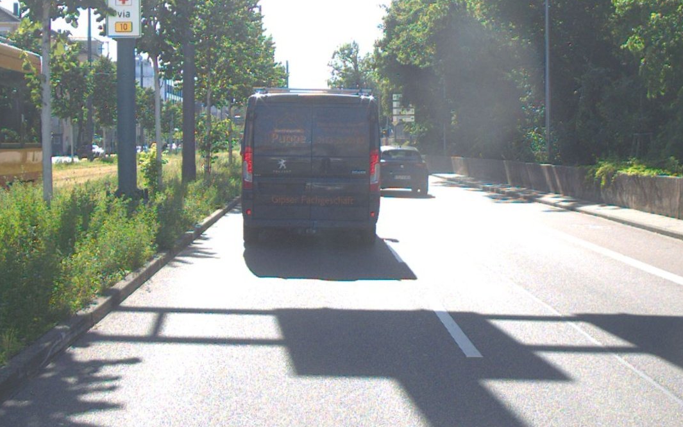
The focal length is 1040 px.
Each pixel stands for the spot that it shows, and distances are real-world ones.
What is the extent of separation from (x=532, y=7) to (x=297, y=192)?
23.6 metres

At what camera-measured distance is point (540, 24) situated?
36.1 meters

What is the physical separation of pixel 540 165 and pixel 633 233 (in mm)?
15413

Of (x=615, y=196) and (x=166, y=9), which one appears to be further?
(x=615, y=196)

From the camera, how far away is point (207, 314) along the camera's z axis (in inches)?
357

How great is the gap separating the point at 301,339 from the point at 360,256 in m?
5.53

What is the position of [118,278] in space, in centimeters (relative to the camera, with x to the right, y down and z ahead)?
(-221, 61, 1027)

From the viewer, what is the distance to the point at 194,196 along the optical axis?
843 inches

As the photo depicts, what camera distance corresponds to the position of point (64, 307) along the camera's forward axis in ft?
27.3

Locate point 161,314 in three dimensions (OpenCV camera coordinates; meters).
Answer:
(-1.57, 0.84, 9.04)

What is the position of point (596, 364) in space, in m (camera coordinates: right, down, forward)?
(1.80, 1.01, 7.44)

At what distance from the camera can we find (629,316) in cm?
936

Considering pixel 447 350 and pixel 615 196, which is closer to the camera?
pixel 447 350

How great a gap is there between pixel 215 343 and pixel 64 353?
113 centimetres

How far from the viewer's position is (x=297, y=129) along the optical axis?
14.4m

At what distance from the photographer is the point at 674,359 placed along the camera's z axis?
24.8 ft

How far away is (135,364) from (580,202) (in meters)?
19.1

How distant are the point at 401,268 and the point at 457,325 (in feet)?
12.3

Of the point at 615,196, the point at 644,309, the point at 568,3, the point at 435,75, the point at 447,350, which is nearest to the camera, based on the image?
the point at 447,350

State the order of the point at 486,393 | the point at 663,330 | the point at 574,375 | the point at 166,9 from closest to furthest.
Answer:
1. the point at 486,393
2. the point at 574,375
3. the point at 663,330
4. the point at 166,9

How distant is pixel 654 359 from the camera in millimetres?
7595

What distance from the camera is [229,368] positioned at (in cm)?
698

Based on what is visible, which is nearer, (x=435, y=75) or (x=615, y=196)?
(x=615, y=196)
